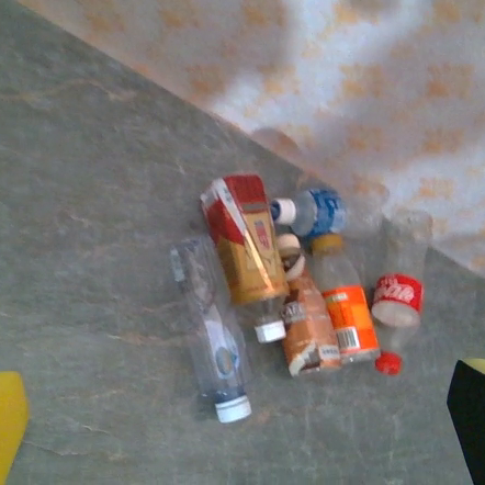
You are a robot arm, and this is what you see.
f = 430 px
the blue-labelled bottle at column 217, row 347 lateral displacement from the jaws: 1.7 centimeters to the left.
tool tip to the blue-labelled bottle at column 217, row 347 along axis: 24.5 centimeters.
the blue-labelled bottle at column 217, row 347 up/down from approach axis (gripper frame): 21.0 centimeters down.
